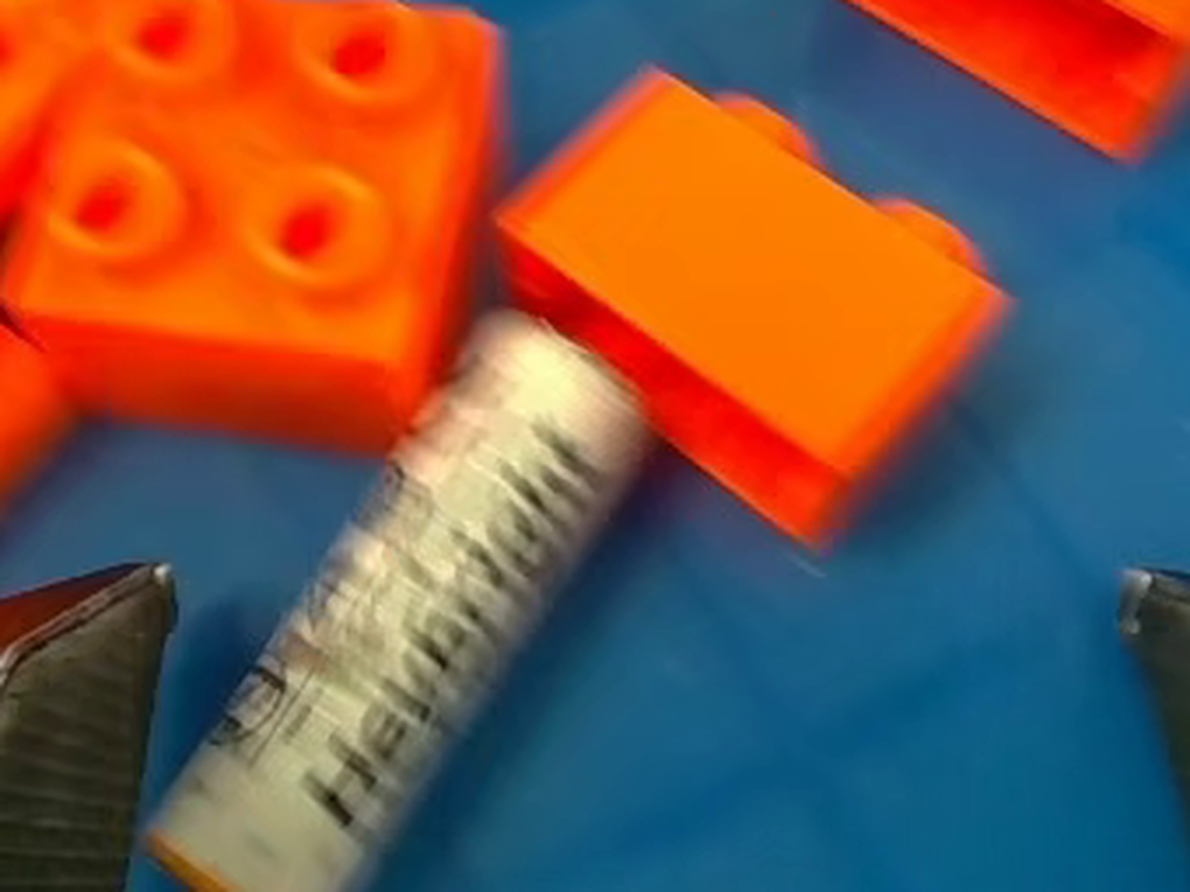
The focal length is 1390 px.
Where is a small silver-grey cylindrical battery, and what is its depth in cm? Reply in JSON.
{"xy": [523, 452], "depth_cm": 9.8}
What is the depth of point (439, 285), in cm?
10.3
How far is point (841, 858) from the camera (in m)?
0.10
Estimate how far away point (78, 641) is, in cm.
8.0
